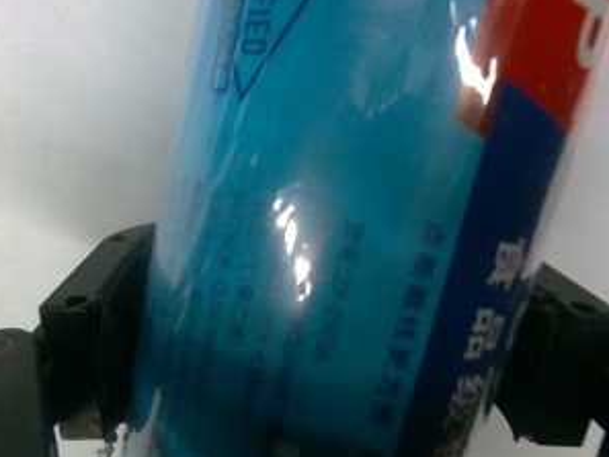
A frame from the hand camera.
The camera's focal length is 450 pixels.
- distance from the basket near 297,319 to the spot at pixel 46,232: Can't see any basket
- depth reading for the spot at pixel 35,193: 10.2 cm
- range the roll near 337,195 to the spot at pixel 556,154: 2.6 cm
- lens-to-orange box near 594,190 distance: Not visible
